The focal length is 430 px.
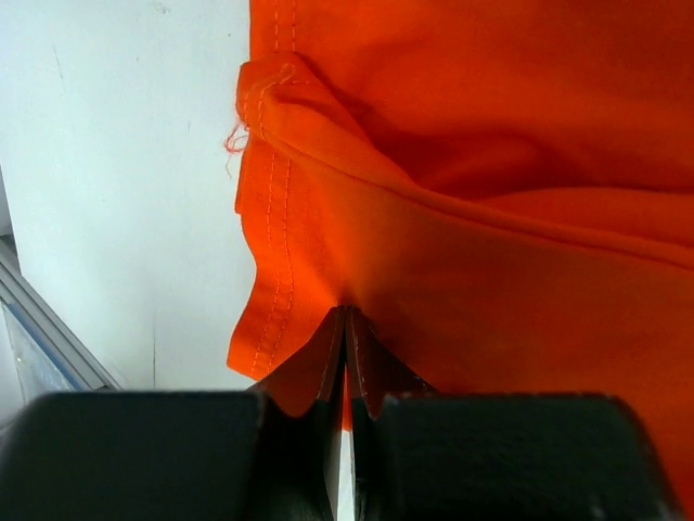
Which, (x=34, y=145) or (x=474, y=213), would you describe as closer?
(x=474, y=213)

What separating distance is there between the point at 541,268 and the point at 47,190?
323 millimetres

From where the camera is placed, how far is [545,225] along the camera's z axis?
0.099 m

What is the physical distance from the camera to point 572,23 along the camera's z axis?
0.090 meters

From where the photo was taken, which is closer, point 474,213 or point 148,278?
point 474,213

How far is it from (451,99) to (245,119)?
6.6 cm

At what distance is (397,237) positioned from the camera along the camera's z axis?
0.120m

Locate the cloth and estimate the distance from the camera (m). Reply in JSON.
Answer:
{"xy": [455, 217], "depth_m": 0.109}

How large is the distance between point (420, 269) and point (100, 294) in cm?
25.8

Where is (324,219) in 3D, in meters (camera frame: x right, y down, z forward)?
(-0.008, -0.015, 0.138)

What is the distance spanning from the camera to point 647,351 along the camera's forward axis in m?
0.099

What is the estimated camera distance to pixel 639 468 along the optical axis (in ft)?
0.101

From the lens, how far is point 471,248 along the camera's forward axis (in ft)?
0.363

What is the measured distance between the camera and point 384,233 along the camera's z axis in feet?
0.399

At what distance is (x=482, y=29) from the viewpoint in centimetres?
10.0

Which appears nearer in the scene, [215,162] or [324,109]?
[324,109]

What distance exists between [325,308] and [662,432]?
0.327ft

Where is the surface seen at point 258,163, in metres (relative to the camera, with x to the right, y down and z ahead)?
(-0.031, -0.036, 0.146)
